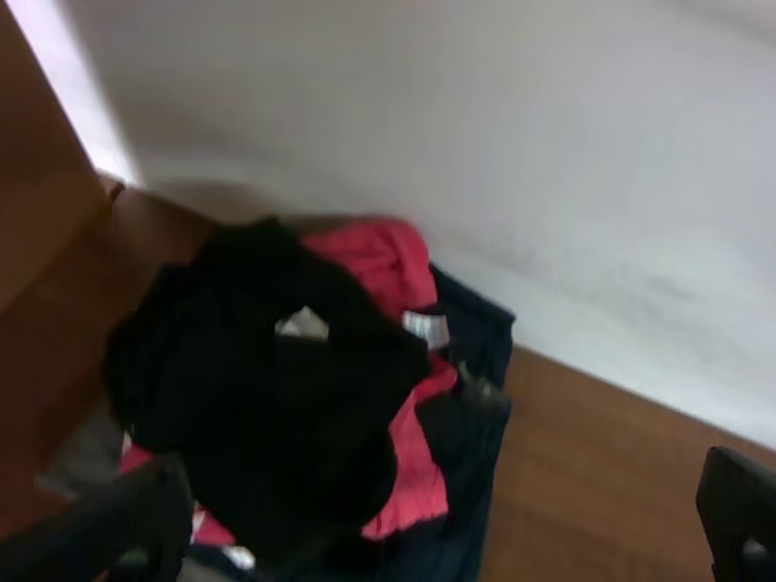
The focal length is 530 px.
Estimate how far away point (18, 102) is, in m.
0.399
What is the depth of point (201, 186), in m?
0.517
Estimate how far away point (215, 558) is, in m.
0.362
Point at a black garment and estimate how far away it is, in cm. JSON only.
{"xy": [270, 406], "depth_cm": 31.7}
